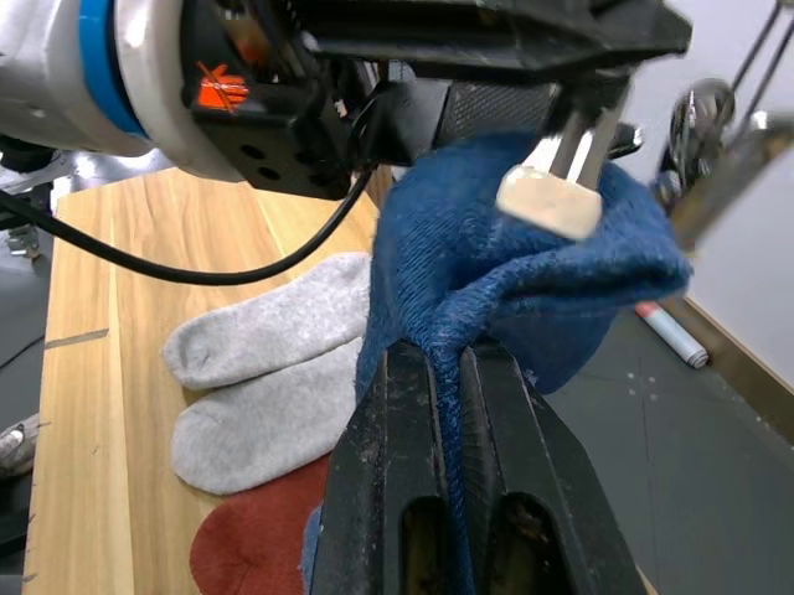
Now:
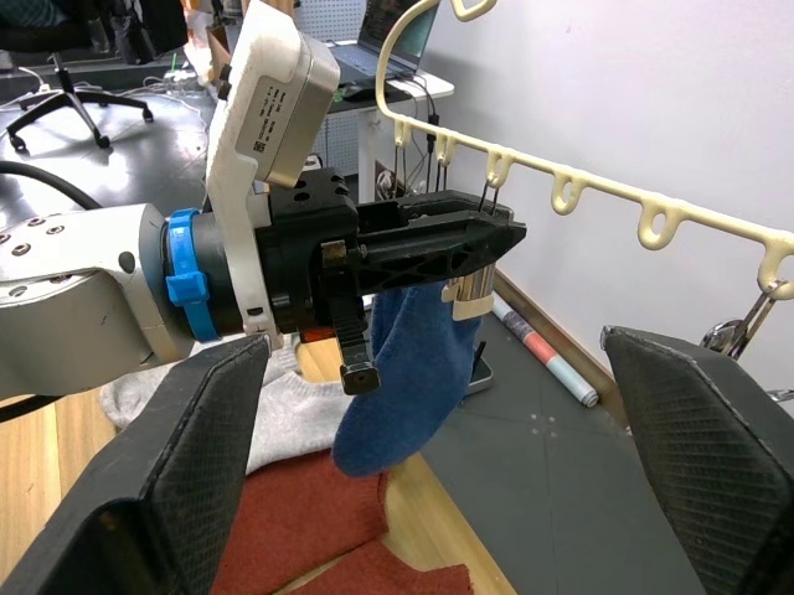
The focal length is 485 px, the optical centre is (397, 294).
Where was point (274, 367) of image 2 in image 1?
[360, 322]
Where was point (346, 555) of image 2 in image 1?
hidden
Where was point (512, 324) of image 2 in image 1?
hidden
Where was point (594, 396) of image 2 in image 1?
[704, 355]
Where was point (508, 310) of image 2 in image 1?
hidden
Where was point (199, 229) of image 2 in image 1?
moved
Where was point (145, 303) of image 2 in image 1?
moved
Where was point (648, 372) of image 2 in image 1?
on the gripper
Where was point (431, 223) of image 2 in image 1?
moved
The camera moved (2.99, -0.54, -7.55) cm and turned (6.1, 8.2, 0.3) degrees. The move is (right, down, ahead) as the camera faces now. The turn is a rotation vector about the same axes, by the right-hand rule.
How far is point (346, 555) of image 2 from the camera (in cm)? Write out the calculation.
Same point in image 1: hidden, so can't triangulate
Estimated depth ~ 31.7 cm
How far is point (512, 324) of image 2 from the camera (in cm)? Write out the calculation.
Same point in image 1: hidden, so can't triangulate
Estimated depth ~ 133.6 cm
